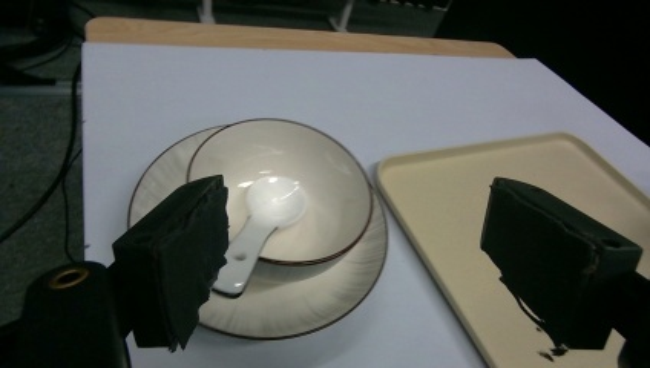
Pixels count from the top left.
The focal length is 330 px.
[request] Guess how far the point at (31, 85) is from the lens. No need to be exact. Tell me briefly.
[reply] About 1083 millimeters from the camera.
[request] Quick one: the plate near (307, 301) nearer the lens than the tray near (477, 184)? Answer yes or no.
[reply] Yes
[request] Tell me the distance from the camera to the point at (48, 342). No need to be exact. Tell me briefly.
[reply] Depth: 48 millimeters.
